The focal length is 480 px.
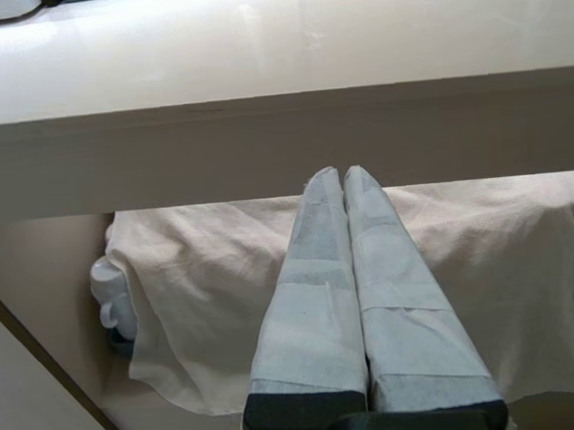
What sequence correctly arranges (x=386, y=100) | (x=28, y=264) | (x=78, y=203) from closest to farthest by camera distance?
(x=386, y=100), (x=78, y=203), (x=28, y=264)

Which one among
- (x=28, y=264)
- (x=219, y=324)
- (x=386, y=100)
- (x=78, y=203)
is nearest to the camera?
(x=386, y=100)

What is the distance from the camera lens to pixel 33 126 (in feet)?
1.188

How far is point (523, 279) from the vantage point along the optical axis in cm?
62.6

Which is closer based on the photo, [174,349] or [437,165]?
[437,165]

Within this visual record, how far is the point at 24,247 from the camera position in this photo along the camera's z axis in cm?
57.3

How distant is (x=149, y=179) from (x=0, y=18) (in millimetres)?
304

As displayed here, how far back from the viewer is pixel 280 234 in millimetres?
677

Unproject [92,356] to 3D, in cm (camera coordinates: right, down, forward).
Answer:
(-28.7, 20.9, 71.1)

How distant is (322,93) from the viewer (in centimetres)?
33.9

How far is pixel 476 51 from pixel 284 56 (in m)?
0.149

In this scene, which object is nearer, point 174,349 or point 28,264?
point 28,264

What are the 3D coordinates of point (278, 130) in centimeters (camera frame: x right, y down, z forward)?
(-0.5, -6.5, 36.3)

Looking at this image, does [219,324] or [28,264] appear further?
[219,324]

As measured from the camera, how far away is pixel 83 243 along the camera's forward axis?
27.45 inches

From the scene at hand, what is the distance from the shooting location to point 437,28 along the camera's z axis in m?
0.389

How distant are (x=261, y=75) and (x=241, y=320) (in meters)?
0.429

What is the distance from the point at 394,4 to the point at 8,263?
499 millimetres

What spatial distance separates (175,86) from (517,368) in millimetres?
589

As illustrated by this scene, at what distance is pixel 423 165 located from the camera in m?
0.386

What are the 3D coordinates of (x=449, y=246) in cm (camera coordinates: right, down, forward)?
(21.8, 4.2, 63.0)

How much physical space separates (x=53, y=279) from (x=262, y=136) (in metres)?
0.414

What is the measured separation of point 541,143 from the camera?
36.9 centimetres
